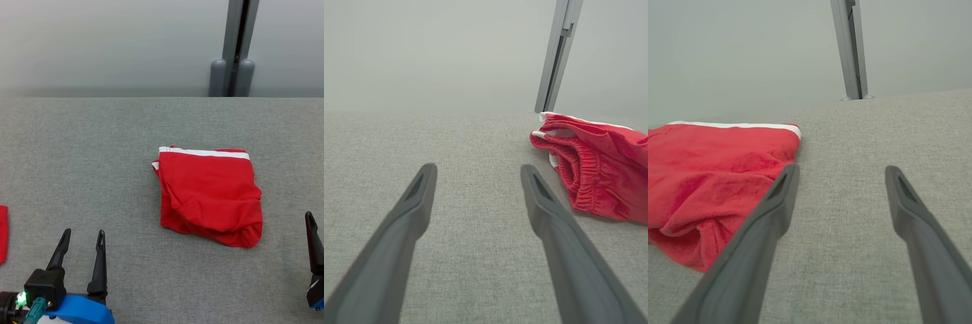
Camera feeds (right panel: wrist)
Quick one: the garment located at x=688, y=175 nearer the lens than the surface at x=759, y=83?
Yes.
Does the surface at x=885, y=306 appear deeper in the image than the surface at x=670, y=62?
No.
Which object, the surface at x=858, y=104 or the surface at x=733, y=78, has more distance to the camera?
It would be the surface at x=733, y=78.
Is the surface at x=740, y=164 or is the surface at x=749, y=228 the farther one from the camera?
the surface at x=740, y=164
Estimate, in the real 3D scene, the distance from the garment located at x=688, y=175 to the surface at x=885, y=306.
roughly 153mm
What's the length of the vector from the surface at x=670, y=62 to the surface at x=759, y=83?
290mm
